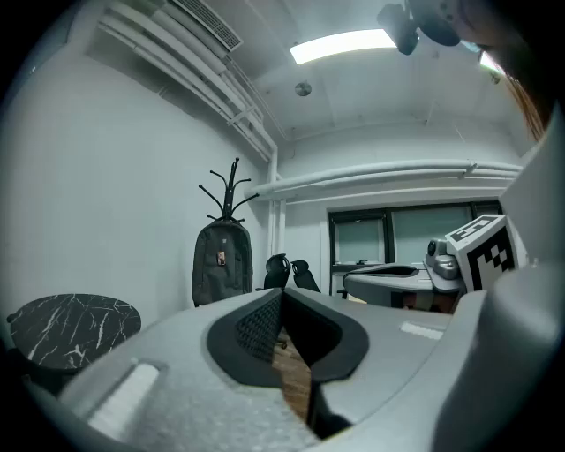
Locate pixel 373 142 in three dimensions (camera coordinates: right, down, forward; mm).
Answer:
(1380, -1256, 1608)

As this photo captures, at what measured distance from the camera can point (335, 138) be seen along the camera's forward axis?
6.147 feet

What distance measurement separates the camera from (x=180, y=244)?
1.056 m

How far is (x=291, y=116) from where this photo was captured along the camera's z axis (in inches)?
73.10

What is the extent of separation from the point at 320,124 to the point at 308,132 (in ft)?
0.868

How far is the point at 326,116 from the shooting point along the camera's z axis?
1.807 m

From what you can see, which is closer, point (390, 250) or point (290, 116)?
point (390, 250)

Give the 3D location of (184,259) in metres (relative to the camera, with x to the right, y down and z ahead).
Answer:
(-0.932, 0.326, 1.077)

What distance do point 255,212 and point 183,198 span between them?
1.255 meters

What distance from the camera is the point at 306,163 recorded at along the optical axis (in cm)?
198.5

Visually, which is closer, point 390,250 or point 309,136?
point 390,250

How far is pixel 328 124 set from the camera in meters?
1.935

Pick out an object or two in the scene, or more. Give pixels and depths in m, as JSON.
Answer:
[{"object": "backpack", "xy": [221, 262], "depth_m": 0.645}]

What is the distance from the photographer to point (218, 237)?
2.204 feet

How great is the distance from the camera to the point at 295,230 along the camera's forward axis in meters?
2.074

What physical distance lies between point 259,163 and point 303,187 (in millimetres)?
1186

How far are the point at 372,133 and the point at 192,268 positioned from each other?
303.4 centimetres
